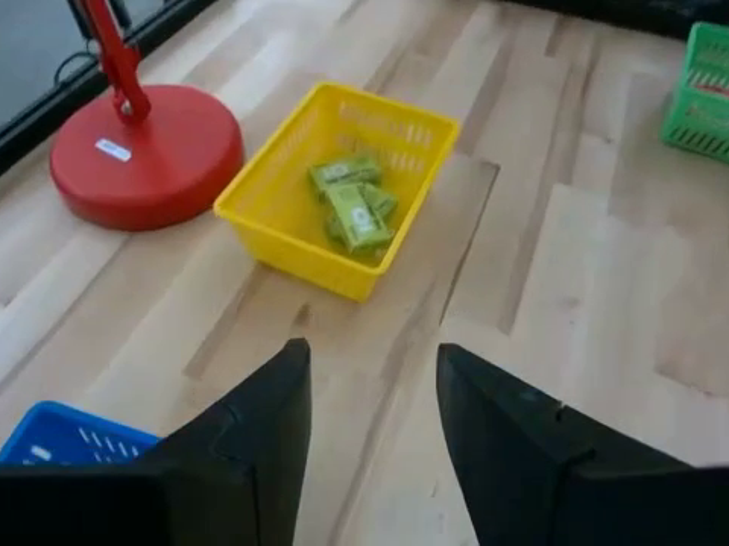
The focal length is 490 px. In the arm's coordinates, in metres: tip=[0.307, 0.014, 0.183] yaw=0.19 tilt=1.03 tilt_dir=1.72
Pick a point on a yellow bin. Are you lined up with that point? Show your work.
Yellow bin: at (345, 122)
Where the gripper would land if it went straight down: (325, 541)
Offset right in the image ≈ 0.010 m
Offset up in the image ≈ 0.294 m
Image right, in the arm's axes = (cos(yaw), sin(yaw)) = (cos(0.19), sin(0.19)) = (0.982, 0.189)
Image up, in the arm's axes = (-sin(yaw), cos(yaw)) = (-0.189, 0.982)
Move = offset right × image right + offset up × image up = 0.010 × (0.982, 0.189) + 0.294 × (-0.189, 0.982) = (-0.046, 0.291) m
Target = tip + move = (0.307, 0.014) + (-0.046, 0.291) = (0.261, 0.305) m
Distance to move = √((-0.046)² + 0.291²) = 0.295 m
Lined up (within 0.02 m)? 0.295 ≥ 0.02, so no
